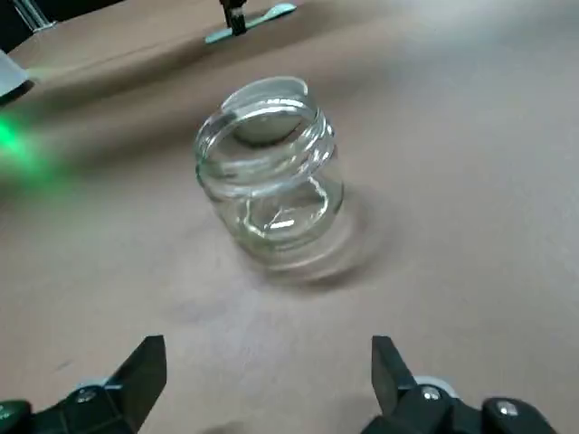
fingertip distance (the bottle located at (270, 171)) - 84 millimetres
